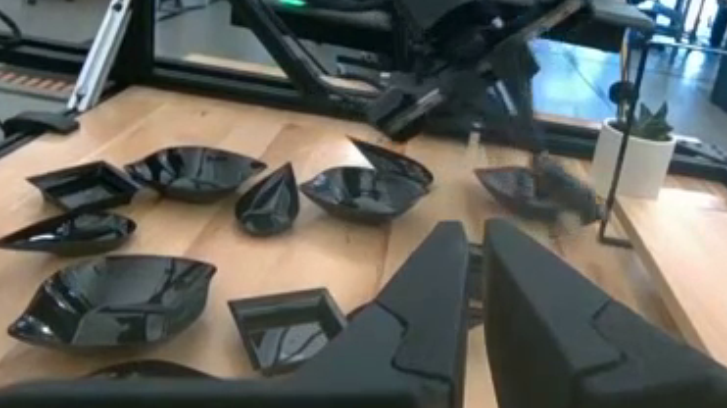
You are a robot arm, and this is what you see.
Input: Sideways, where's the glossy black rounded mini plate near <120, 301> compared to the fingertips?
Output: Probably 16.7cm left.
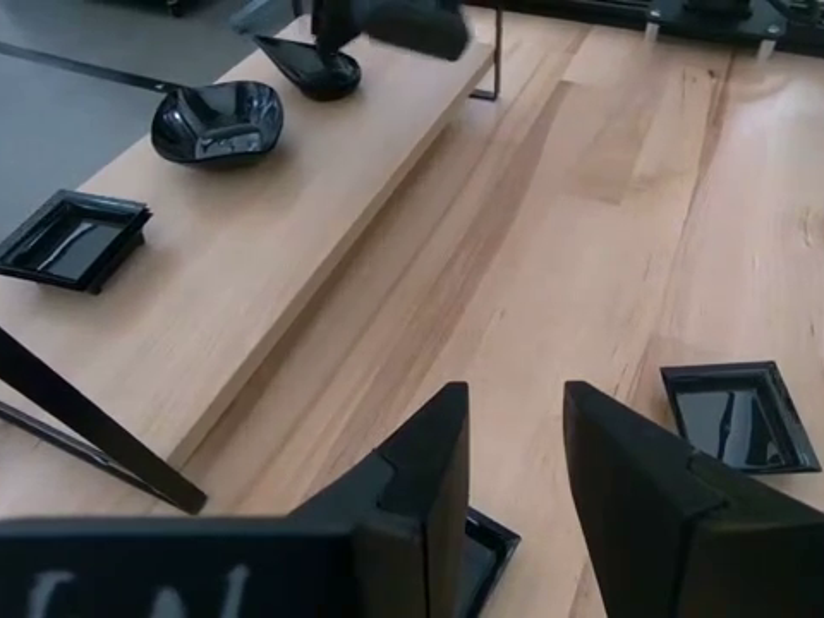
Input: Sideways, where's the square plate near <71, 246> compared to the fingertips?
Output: Probably 24.0cm left.
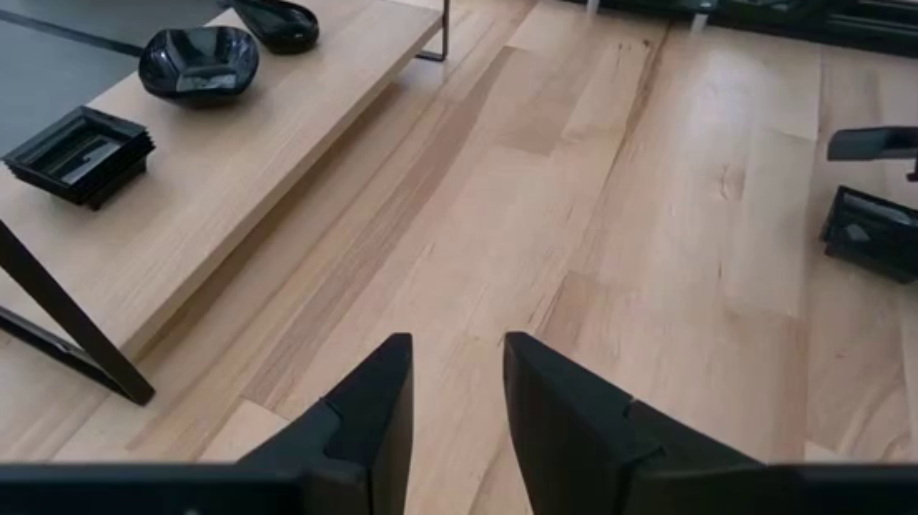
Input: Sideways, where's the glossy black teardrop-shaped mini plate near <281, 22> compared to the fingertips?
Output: Probably 12.0cm left.
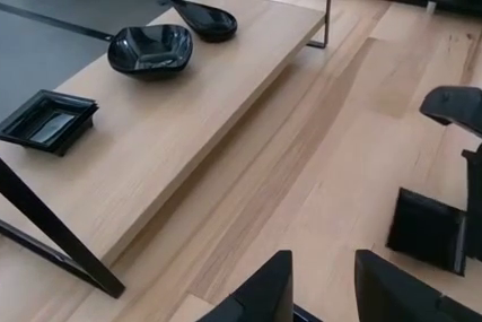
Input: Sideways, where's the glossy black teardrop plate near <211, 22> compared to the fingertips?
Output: Probably 10.5cm left.
